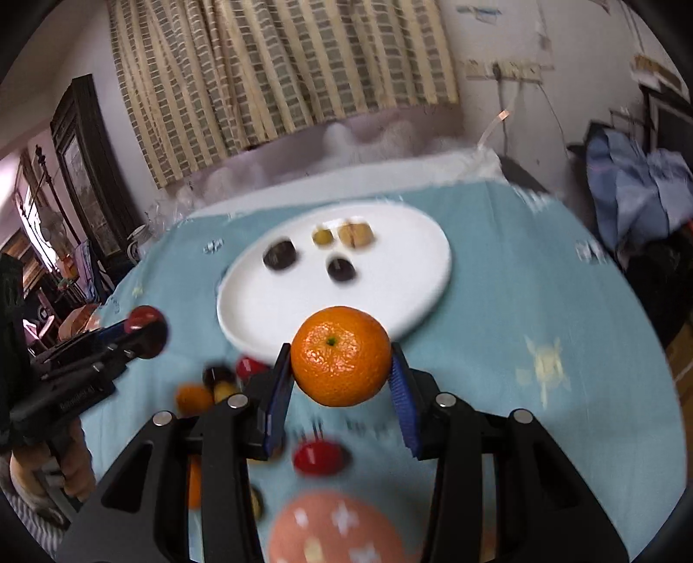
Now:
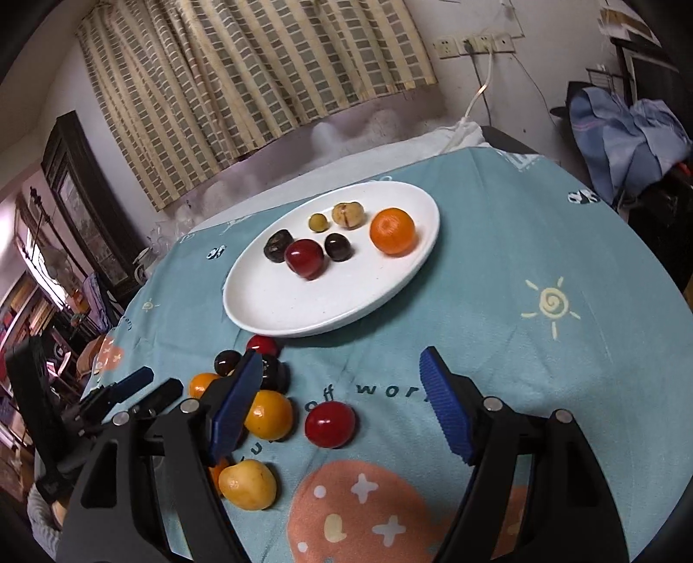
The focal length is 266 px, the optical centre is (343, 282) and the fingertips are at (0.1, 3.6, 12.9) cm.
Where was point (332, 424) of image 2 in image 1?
[320, 458]
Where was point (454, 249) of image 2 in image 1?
[459, 290]
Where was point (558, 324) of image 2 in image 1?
[549, 392]
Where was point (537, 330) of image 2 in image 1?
[528, 394]
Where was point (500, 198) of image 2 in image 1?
[511, 241]
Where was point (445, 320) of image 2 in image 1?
[439, 367]
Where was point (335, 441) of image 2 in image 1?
[320, 474]
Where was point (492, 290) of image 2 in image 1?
[490, 341]
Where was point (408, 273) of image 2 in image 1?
[410, 311]
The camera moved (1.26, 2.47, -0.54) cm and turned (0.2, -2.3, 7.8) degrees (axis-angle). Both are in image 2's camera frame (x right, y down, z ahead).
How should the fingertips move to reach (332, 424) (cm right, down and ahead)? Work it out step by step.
Match in image 1: (320, 458)
Lens distortion: too large to triangulate
Depth by eye ≈ 14.2 cm
Right of the camera ≈ -0.6 cm
Down from the camera ≈ 8.4 cm
Offset = (right, down, depth) - fingertips = (-0.6, 8.4, 14.2) - (0.1, 3.6, 12.9) = (-0.7, 4.8, 1.3) cm
Between the fingers? no
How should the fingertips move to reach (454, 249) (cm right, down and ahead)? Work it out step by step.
Match in image 1: (459, 290)
Lens distortion: too large to triangulate
Depth by eye ≈ 22.1 cm
Right of the camera ≈ 9.9 cm
Down from the camera ≈ -3.0 cm
Offset = (right, down, depth) - fingertips = (9.9, -3.0, 22.1) - (0.1, 3.6, 12.9) = (9.8, -6.6, 9.2) cm
Between the fingers? no
